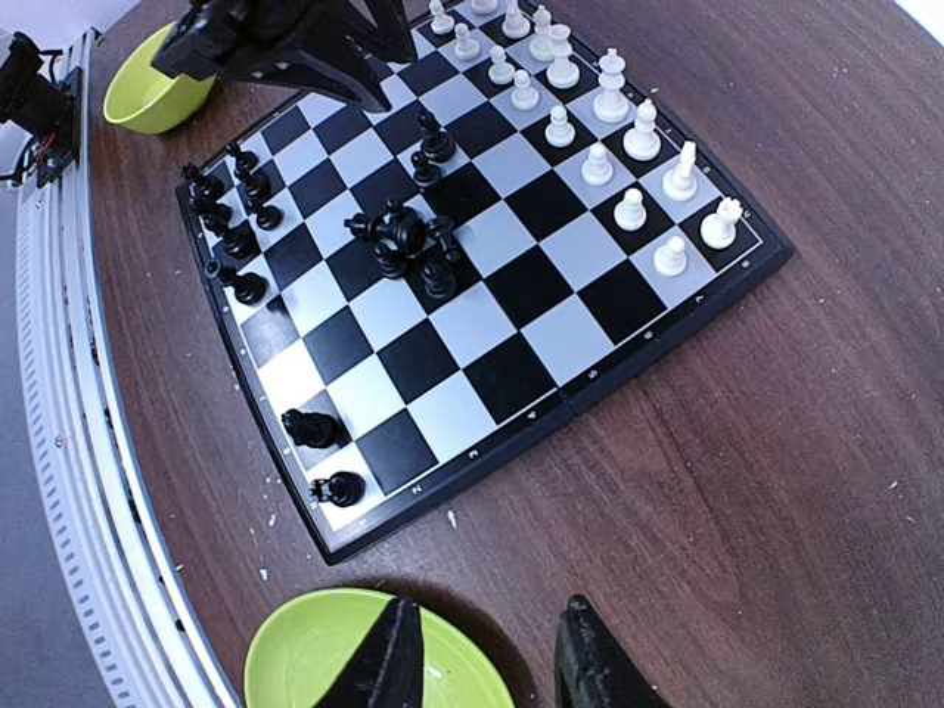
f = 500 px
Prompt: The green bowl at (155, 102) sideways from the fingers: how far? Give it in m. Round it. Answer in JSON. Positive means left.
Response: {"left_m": 0.25}

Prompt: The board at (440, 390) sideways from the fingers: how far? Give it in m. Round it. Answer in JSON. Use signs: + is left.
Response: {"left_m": 0.02}

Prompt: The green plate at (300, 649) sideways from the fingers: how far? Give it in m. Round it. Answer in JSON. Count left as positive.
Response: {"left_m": 0.10}

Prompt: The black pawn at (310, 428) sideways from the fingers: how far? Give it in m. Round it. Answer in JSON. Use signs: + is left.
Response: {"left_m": 0.08}

